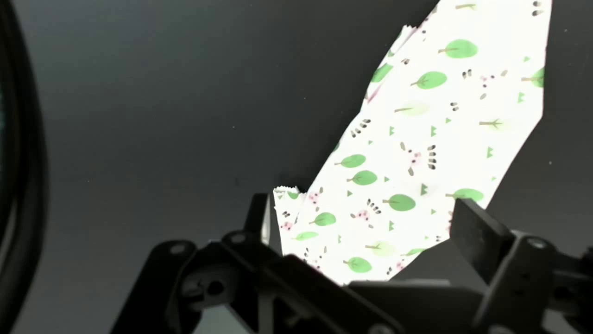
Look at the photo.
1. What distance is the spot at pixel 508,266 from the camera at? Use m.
Approx. 0.095 m.
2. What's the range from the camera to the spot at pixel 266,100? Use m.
Approx. 0.259 m.
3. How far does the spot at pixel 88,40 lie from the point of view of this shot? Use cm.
Approx. 27.0 cm.
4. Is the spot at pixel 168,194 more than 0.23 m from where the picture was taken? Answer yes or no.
Yes.
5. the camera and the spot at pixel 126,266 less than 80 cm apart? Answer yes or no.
Yes.
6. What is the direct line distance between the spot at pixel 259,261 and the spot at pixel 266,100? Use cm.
Approx. 17.8 cm.
